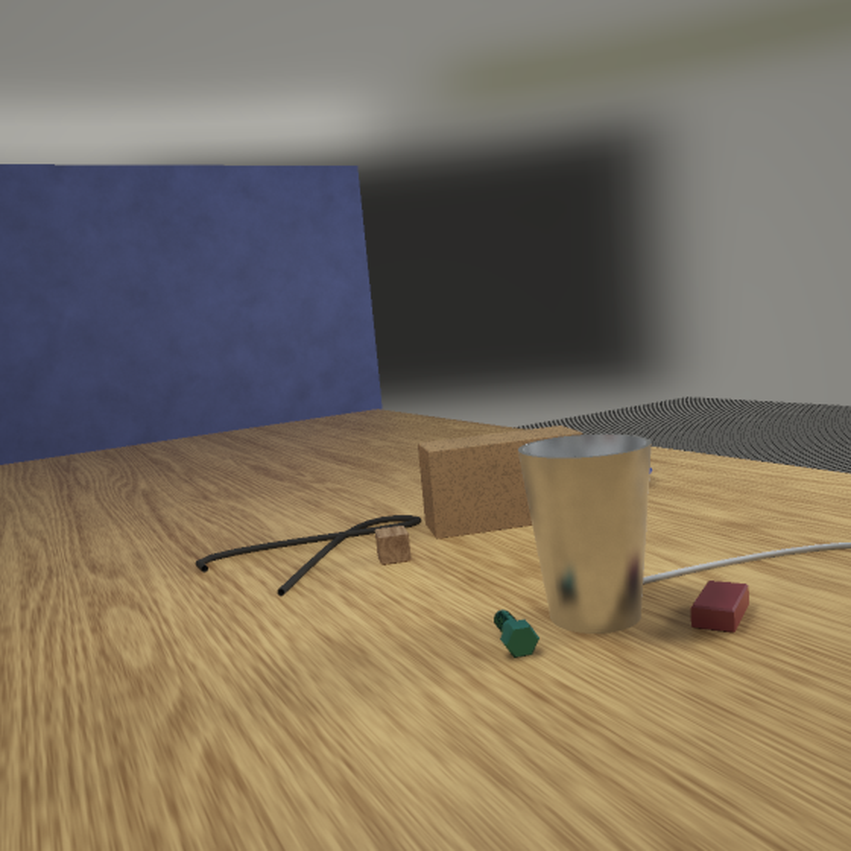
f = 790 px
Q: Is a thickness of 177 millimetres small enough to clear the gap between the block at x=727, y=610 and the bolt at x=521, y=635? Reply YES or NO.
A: NO
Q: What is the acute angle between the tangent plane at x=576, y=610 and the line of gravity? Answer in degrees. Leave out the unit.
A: 6
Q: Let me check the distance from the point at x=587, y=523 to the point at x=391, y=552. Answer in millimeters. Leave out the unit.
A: 231
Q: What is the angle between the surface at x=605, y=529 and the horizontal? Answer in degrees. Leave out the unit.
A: 84
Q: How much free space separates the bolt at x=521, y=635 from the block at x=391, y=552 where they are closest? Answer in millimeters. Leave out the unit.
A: 173
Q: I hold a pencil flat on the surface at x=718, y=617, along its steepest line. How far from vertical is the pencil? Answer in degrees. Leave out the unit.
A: 2
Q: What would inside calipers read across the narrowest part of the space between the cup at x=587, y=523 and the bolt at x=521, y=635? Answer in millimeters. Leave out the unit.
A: 26
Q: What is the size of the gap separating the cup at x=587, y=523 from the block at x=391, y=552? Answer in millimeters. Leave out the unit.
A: 160
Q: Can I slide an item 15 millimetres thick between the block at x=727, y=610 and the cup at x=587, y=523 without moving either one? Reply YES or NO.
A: YES
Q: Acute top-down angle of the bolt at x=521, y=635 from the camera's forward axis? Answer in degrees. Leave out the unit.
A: 11
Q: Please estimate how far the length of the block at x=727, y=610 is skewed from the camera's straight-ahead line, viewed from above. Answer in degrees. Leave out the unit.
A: 32
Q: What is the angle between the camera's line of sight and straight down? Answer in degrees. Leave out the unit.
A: 82
